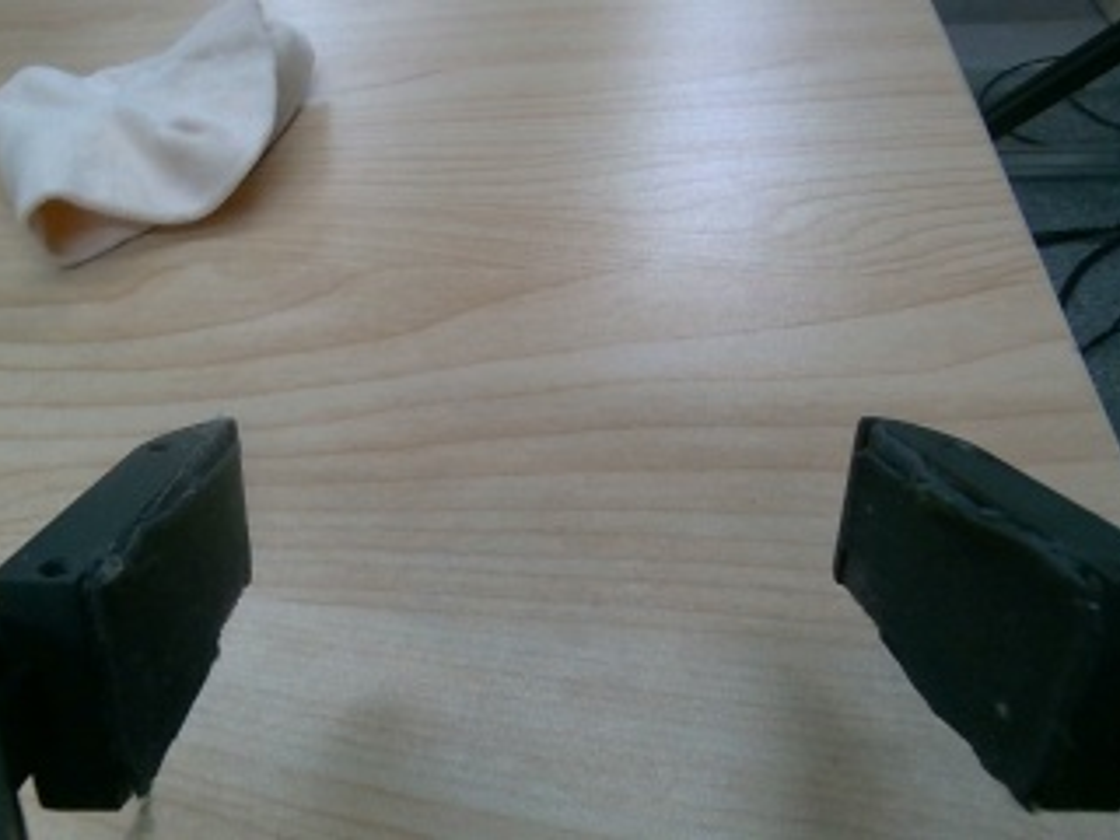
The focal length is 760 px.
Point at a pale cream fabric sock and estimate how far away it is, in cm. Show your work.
Location: (131, 145)
Endpoints: (4, 184), (309, 70)
Size in pixels = √((309 − 4)² + (184 − 70)²) = 326 px
Real size ≈ 9.1 cm
Distance from the camera = focal length × real size ÷ size in pixels = 760 × 9.1 ÷ 326 = 21.2 cm
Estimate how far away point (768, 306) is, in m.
0.160
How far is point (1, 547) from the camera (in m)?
0.145
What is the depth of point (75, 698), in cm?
6.5
